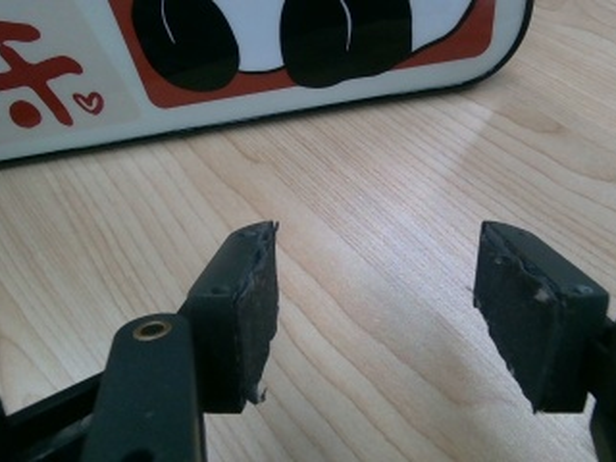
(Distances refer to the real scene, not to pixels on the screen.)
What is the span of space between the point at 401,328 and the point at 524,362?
0.07 m

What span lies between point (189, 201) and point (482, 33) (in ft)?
0.45

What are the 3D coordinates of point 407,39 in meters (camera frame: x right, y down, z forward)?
(0.038, -0.072, 0.155)

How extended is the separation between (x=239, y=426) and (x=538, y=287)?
114mm

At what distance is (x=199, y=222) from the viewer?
183mm

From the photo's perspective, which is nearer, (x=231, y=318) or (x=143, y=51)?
(x=231, y=318)

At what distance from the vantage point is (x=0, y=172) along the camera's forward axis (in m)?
0.22

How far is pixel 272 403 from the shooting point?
0.15m

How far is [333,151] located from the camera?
181mm

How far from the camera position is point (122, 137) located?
20.7 centimetres

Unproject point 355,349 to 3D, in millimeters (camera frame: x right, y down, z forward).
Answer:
(17, 42, 146)

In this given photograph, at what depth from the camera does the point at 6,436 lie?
59 millimetres

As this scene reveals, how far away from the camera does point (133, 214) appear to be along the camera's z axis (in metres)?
0.19

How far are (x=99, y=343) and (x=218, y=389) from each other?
0.405 ft

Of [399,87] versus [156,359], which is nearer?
[156,359]

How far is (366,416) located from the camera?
13.7 centimetres

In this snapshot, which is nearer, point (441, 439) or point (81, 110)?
point (441, 439)

